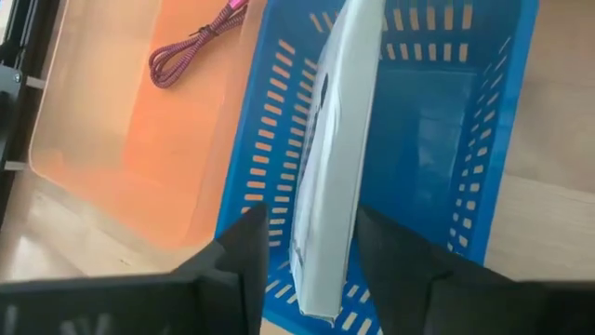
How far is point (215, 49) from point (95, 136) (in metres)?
0.178

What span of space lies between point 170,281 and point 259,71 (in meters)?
0.134

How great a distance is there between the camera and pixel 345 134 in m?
0.091

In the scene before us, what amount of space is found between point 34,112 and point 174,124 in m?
0.262

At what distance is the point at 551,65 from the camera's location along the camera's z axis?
0.138 metres

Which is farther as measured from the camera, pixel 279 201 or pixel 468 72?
pixel 279 201

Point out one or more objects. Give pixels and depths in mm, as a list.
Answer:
- white card [337, 148]: 91 mm

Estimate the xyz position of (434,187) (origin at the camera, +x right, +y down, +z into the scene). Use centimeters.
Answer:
(6.8, 1.0, 14.8)

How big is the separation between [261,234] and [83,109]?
0.360m

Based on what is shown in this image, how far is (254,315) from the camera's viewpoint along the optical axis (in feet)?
0.213

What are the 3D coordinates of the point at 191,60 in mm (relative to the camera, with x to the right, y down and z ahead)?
(-90, -92, 255)

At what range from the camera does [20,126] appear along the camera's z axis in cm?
37.6

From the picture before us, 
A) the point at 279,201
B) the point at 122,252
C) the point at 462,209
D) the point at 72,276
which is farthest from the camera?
the point at 72,276

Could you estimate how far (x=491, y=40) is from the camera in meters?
0.121

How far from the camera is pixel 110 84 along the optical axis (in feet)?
1.039

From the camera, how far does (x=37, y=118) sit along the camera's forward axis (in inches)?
15.13

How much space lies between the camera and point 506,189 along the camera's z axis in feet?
0.462

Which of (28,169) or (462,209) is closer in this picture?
(462,209)
